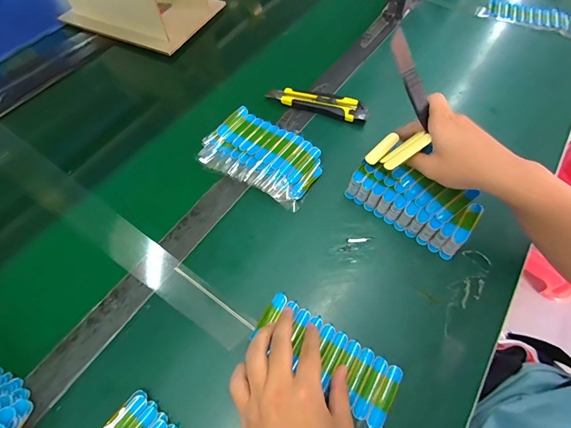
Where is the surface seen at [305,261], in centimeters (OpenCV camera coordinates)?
(2.5, 5.9, 40.4)

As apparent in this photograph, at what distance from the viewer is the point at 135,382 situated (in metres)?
0.341

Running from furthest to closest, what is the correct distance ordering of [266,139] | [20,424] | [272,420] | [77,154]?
[77,154] → [266,139] → [20,424] → [272,420]

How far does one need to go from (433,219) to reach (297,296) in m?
0.191

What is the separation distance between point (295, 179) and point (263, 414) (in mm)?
271

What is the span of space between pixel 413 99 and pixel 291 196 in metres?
0.190

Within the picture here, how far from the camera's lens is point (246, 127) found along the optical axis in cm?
48.2

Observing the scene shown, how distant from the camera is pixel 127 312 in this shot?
1.235ft

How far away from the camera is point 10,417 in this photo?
30.4 cm

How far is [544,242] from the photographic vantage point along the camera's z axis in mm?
352

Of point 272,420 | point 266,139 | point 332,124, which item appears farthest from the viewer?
point 332,124

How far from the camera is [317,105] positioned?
52.0cm

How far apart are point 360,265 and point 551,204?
0.206m

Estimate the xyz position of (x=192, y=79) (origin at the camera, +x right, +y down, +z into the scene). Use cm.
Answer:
(-23.0, -33.4, 78.5)

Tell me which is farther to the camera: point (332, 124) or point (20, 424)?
point (332, 124)

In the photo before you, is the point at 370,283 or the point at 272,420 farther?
the point at 370,283

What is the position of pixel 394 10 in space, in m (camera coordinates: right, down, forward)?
(0.224, -0.420, 0.653)

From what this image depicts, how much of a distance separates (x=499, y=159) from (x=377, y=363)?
249 mm

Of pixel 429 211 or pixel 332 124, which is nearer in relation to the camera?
pixel 429 211

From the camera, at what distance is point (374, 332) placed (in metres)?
0.368

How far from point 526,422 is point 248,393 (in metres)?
0.276

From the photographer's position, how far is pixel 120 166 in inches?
29.35

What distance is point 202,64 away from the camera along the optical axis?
30.94 inches
